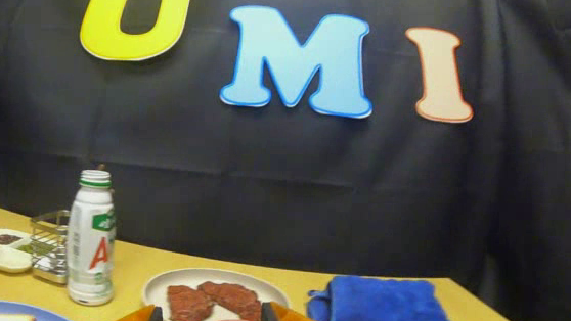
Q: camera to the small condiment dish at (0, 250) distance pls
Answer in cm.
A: I'd estimate 39.5 centimetres.
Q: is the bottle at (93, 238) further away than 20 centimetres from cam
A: yes
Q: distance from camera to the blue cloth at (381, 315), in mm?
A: It's about 377 millimetres away.
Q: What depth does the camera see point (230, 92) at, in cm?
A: It's 75.6 centimetres away.
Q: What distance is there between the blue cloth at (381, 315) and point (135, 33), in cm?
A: Around 84.9 centimetres.
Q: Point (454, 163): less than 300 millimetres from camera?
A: no
